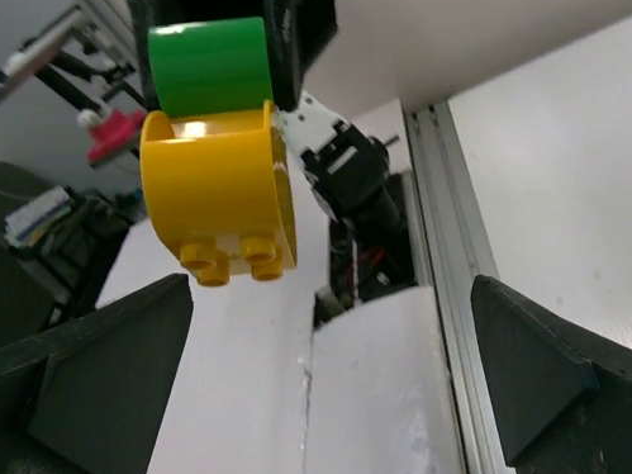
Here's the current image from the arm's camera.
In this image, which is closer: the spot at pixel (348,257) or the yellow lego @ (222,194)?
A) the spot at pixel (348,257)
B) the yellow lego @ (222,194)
B)
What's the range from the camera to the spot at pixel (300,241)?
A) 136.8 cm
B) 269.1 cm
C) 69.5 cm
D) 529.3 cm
C)
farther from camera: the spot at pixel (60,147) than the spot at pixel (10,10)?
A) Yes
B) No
A)
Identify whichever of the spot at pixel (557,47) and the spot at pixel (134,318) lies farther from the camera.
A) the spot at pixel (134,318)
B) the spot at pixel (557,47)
B)
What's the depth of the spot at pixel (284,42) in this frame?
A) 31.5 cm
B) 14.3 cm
B)
